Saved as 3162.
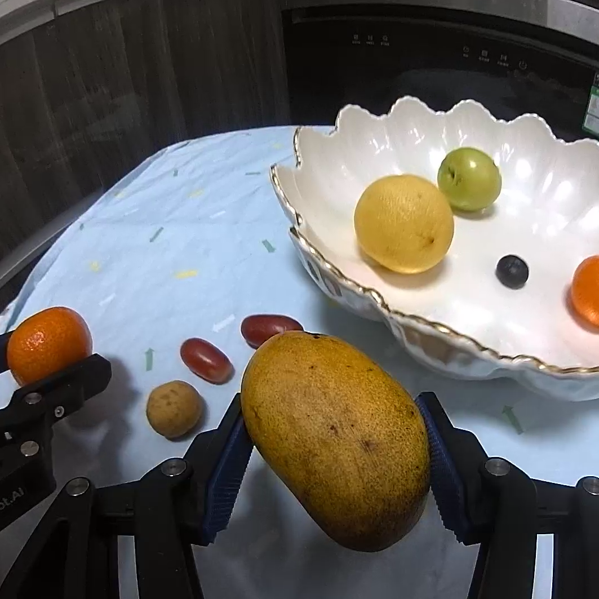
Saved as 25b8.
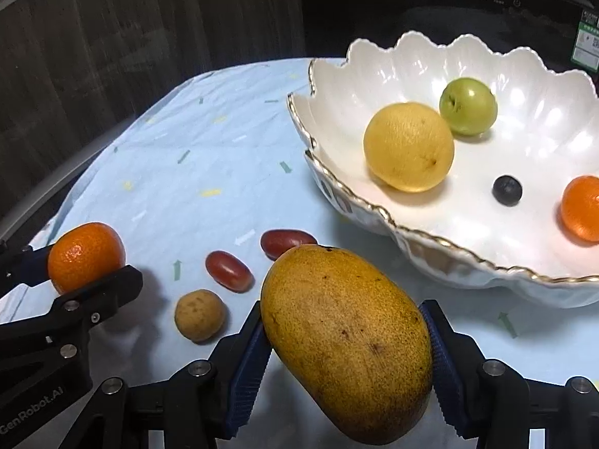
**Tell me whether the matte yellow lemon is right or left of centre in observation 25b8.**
right

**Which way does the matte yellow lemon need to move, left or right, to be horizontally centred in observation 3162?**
left

